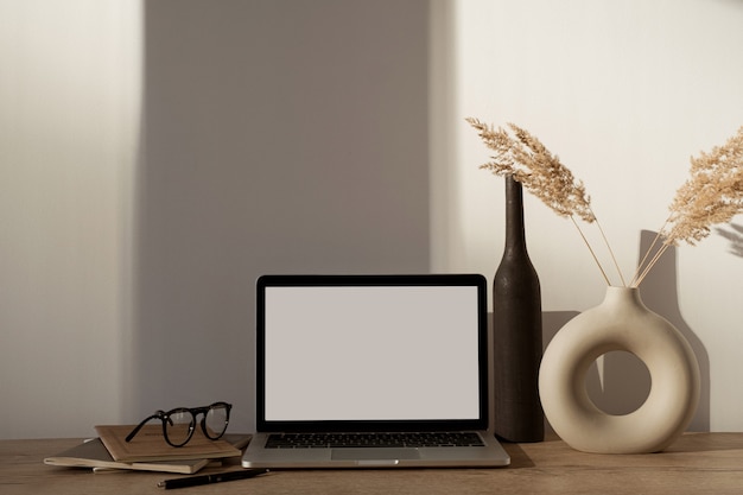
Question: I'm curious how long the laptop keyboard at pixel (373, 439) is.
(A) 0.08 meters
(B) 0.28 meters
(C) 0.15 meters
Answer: B

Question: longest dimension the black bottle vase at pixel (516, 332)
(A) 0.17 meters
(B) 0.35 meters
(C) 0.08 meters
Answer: B

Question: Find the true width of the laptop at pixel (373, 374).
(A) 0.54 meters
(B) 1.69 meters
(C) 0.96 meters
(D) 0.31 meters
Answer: D

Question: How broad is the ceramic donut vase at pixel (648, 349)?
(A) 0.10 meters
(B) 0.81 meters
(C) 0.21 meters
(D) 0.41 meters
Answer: C

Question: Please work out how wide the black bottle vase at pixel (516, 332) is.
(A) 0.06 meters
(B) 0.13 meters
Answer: A

